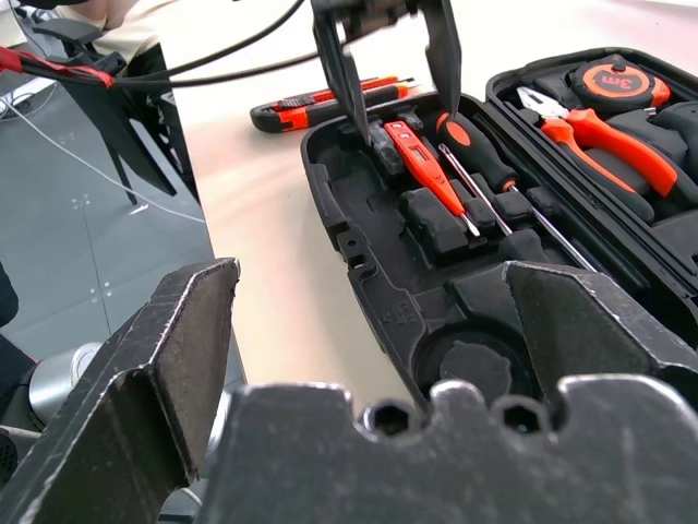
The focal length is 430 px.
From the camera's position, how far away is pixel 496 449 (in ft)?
0.148

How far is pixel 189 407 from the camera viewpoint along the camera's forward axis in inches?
2.66

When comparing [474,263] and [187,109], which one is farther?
[187,109]

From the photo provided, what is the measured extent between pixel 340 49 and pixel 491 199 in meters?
0.126

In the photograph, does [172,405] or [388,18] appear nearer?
[172,405]

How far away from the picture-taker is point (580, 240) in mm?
241

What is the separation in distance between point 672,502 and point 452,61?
10.49 inches

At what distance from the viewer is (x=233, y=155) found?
1.165 ft

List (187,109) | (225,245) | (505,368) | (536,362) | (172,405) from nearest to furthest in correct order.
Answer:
(172,405) → (536,362) → (505,368) → (225,245) → (187,109)

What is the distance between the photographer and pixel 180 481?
6.8 cm

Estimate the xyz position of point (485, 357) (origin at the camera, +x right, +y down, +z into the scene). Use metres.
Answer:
(0.065, 0.046, 0.201)

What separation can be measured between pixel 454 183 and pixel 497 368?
0.125 meters

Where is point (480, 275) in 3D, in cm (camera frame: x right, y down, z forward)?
(7.0, 0.8, 22.4)

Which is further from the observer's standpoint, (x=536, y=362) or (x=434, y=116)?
(x=434, y=116)

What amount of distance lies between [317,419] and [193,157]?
35.0 centimetres

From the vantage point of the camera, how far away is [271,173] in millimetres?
334

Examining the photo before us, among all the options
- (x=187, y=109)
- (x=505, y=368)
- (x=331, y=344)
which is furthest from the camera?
(x=187, y=109)

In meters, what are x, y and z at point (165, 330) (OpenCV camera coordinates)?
(-0.027, 0.011, 0.064)

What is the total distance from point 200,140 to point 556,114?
0.285 metres

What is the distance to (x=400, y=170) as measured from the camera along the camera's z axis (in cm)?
29.2

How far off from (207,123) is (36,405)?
289 millimetres

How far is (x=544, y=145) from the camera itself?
0.276 meters

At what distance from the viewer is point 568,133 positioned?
0.285m
